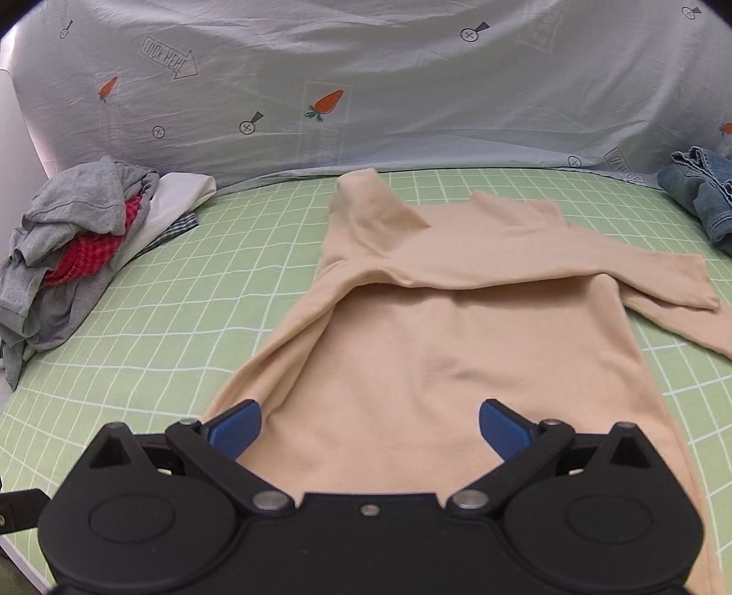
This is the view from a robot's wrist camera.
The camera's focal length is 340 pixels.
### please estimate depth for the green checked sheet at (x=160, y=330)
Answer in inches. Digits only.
12.0

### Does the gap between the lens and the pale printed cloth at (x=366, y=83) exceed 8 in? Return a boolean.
True

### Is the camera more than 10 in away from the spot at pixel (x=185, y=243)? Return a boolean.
True

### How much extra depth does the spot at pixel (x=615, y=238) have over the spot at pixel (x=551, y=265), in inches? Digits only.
3.0

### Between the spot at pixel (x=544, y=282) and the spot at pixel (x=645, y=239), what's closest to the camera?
spot at pixel (x=544, y=282)

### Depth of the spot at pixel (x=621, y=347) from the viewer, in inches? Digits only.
8.2

